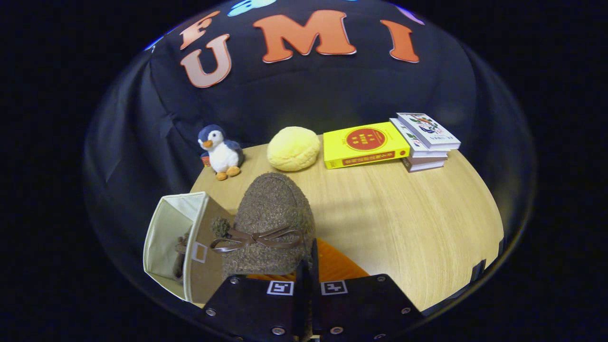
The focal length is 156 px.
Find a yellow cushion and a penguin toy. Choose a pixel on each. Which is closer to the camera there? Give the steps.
Yellow cushion: pixel (293, 148), depth ≈ 43.2 cm
Penguin toy: pixel (220, 151), depth ≈ 48.4 cm
Depths: 43.2 < 48.4
Answer: yellow cushion
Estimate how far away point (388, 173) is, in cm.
41.5
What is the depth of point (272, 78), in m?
0.49
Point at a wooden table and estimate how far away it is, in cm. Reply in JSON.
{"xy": [404, 223], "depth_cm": 29.9}
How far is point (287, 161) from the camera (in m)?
0.44
